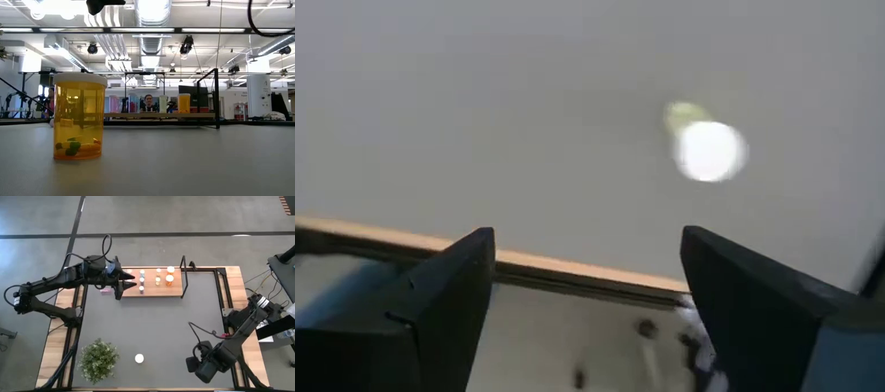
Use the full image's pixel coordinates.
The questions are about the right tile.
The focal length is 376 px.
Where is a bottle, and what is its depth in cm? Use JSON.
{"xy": [708, 149], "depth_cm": 16.0}
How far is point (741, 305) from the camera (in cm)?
7.8
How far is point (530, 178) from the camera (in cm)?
24.2
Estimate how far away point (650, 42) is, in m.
0.199
